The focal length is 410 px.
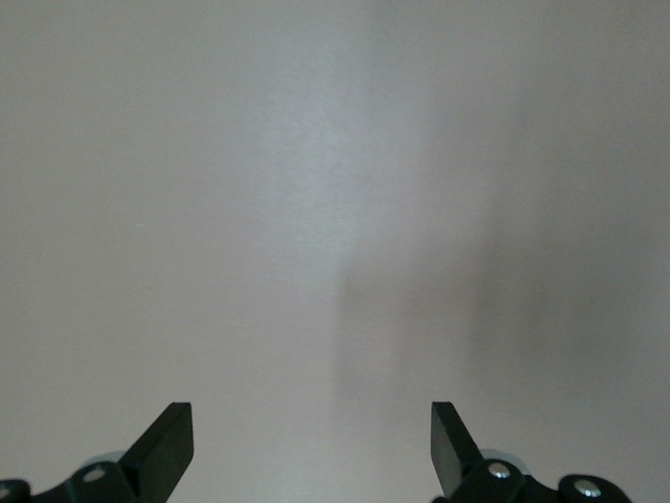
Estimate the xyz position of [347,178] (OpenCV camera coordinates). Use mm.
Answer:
(6, -51, 267)

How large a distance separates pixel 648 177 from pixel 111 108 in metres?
0.35

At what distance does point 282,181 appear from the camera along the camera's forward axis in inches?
10.81

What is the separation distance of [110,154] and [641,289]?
0.37 meters

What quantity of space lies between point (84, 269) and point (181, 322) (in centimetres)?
8.8

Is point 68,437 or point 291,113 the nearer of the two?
point 291,113

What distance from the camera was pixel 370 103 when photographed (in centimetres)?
25.8

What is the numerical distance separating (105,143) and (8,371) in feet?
0.69

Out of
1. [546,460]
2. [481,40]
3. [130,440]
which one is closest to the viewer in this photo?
[481,40]

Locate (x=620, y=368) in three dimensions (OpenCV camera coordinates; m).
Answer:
(0.177, 0.071, 0.253)

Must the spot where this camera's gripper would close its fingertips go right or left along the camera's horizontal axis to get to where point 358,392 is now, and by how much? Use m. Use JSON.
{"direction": "right", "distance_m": 0.025}

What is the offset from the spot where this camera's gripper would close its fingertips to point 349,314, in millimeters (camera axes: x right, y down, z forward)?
(18, -22, 114)

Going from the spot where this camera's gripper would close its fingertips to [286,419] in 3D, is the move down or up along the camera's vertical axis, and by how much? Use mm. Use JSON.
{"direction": "down", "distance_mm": 58}

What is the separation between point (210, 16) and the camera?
268 millimetres

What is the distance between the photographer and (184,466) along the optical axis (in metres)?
0.14

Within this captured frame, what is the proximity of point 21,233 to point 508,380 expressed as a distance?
0.38 m

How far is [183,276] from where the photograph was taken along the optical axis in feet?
0.97

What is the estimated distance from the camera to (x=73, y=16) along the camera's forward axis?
0.932 feet

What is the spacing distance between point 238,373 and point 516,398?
19.5 centimetres

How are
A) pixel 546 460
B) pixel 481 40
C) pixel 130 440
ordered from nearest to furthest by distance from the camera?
1. pixel 481 40
2. pixel 546 460
3. pixel 130 440

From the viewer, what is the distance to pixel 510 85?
0.794 ft

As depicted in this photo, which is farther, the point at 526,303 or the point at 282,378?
the point at 282,378

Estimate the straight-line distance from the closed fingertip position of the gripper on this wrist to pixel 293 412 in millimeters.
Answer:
143

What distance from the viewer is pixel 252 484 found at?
31.0cm

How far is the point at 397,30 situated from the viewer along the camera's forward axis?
0.817 ft

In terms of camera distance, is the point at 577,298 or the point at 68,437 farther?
the point at 68,437

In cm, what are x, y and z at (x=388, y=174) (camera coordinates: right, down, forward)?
(3.3, -5.3, 26.2)
